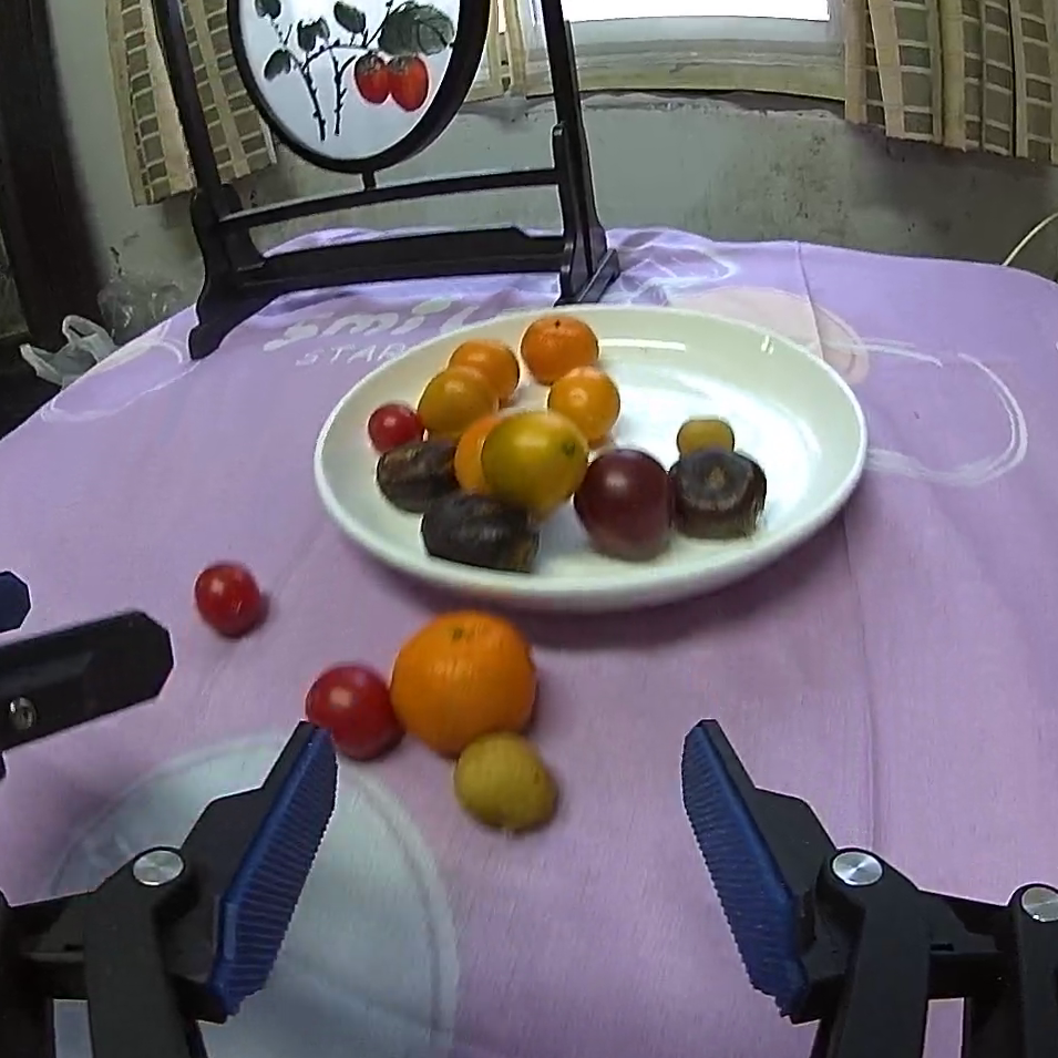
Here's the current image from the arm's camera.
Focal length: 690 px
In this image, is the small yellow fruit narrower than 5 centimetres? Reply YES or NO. YES
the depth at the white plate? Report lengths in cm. 31.7
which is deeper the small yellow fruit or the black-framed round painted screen black-framed round painted screen
